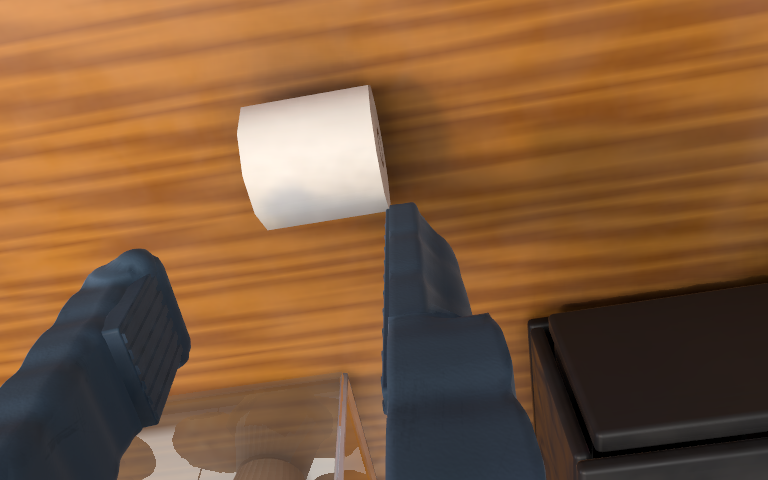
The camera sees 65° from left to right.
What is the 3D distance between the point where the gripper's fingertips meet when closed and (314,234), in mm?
129

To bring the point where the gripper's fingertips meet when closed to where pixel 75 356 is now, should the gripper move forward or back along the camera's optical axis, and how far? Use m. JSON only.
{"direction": "back", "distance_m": 0.054}

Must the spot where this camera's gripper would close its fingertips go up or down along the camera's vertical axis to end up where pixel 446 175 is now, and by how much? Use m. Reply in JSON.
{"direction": "up", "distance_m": 0.038}

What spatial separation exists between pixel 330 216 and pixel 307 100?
0.161 ft

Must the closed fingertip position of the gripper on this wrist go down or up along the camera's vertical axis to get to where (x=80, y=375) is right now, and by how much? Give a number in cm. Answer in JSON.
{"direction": "down", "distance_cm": 2.5}

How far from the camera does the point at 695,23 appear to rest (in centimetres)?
26.4

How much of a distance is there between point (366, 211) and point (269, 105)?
0.195 ft

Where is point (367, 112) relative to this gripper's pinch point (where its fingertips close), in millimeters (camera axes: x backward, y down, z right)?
(-43, -56, -9)

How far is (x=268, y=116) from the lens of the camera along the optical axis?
244mm

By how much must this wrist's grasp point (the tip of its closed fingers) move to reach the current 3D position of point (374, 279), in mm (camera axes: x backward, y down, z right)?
(-139, 16, -8)

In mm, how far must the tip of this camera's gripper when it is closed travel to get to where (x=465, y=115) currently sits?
117

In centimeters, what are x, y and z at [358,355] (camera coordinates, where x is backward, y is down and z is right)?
(-36.1, 6.9, -1.5)

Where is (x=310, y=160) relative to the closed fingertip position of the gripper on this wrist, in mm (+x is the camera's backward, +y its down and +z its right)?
(-43, -37, -32)

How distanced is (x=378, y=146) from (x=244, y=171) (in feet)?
0.18

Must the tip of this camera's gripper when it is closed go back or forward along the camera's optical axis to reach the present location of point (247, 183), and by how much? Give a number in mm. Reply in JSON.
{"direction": "forward", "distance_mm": 47}

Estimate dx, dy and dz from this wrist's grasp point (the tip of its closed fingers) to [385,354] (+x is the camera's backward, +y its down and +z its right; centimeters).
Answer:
(7.9, 1.6, -0.2)

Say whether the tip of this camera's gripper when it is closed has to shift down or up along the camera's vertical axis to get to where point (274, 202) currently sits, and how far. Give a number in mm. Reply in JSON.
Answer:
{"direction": "up", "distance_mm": 21}

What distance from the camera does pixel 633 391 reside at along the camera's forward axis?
277 mm

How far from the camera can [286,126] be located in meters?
0.24

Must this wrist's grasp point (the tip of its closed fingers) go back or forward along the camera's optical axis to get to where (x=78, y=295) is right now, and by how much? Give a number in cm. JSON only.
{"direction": "back", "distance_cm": 2.6}
